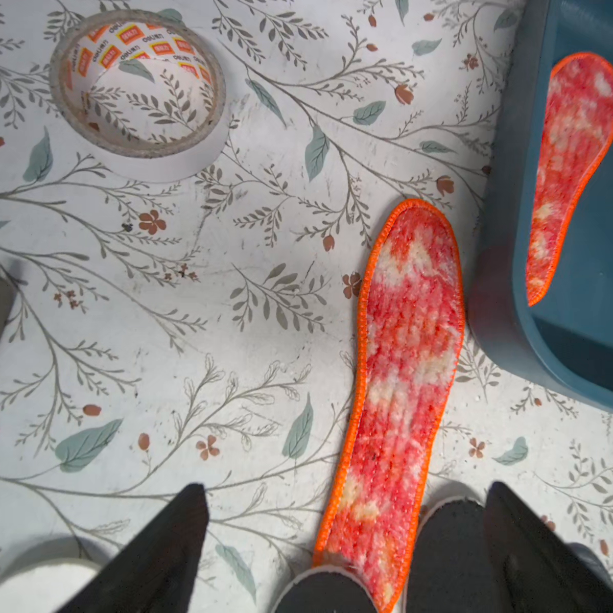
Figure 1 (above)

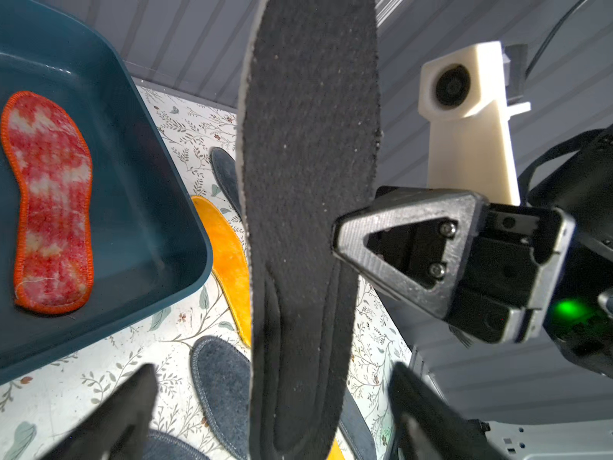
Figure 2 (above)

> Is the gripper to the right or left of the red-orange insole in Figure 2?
right
